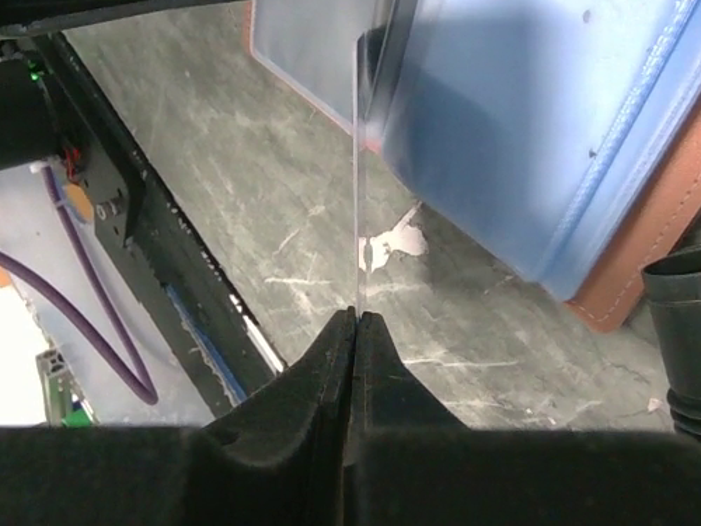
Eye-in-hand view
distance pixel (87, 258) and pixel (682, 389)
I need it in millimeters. 459
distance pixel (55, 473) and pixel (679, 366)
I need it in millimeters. 121
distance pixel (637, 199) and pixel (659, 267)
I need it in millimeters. 15
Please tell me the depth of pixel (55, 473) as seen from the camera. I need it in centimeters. 3.3
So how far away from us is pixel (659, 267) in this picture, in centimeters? 12.7
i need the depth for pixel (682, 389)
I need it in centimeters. 12.2
